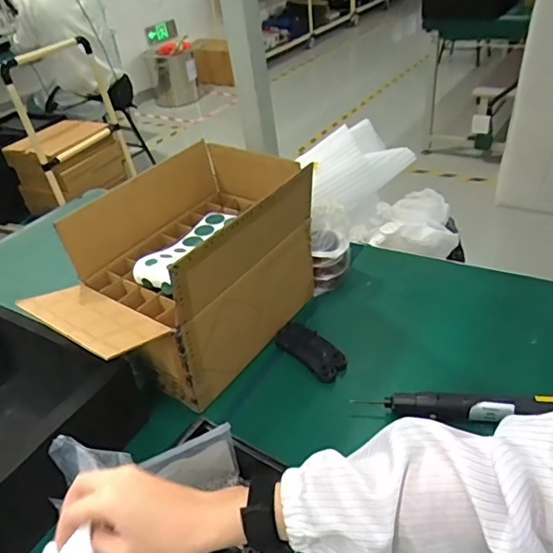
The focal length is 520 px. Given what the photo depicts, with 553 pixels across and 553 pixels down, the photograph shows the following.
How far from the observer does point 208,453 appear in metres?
0.588

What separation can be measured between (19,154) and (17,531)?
2.272m

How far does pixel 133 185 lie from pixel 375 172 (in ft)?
1.992

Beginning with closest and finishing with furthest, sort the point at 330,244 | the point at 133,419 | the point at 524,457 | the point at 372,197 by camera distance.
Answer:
the point at 524,457 → the point at 133,419 → the point at 330,244 → the point at 372,197

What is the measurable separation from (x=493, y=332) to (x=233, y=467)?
0.448m

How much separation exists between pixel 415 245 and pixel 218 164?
0.478m

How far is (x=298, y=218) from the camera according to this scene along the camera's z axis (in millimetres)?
794

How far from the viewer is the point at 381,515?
360mm

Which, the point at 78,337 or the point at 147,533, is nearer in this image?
the point at 147,533

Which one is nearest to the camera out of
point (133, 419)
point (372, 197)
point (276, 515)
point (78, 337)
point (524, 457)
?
point (524, 457)

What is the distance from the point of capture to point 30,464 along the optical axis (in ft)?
1.891

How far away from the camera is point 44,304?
647mm

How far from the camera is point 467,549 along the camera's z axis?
363mm

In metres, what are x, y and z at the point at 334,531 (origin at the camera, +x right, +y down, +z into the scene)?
(0.041, 0.179, 0.363)

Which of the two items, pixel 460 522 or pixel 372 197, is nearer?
pixel 460 522

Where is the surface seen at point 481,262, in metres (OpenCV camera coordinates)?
(1.059, -0.075, 2.660)

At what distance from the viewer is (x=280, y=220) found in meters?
0.753

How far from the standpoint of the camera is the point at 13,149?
2461 millimetres

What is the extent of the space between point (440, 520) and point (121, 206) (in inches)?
22.85

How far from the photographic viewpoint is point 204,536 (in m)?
0.388

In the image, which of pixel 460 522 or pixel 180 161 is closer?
pixel 460 522

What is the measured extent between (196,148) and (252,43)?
0.186 metres

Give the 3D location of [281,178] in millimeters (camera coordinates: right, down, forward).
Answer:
(8, -154, 809)
